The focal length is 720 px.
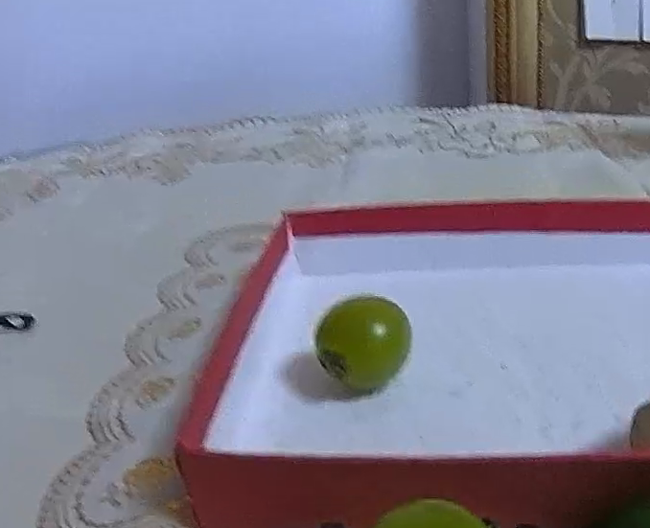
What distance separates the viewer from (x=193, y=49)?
37.81 inches

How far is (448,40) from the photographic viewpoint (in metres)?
0.982

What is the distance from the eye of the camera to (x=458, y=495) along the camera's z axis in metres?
0.178

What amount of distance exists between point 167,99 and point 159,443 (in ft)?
2.652

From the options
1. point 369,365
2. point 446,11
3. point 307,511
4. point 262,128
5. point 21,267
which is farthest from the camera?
point 446,11

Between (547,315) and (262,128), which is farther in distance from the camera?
(262,128)

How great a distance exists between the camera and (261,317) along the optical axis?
11.52 inches

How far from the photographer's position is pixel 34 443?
0.848 ft

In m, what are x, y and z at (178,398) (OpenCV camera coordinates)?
(-0.058, 0.051, 0.274)

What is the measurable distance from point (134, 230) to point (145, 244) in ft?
0.101

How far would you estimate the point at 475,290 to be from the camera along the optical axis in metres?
0.325

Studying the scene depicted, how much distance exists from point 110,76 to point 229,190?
1.798 ft

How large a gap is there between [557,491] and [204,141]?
1.846 feet

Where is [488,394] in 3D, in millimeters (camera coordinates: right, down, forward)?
(59, 47, 252)

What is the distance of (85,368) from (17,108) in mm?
792

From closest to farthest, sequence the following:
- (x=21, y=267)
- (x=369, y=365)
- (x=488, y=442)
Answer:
(x=488, y=442)
(x=369, y=365)
(x=21, y=267)

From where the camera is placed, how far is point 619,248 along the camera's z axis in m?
0.333

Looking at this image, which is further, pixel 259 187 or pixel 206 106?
pixel 206 106

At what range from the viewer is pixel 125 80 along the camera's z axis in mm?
967

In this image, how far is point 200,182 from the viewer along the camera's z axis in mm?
540

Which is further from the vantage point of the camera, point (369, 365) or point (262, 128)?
point (262, 128)

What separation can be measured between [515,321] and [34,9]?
2.900ft

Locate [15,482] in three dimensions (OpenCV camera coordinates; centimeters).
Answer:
(-11.6, 7.5, 23.6)
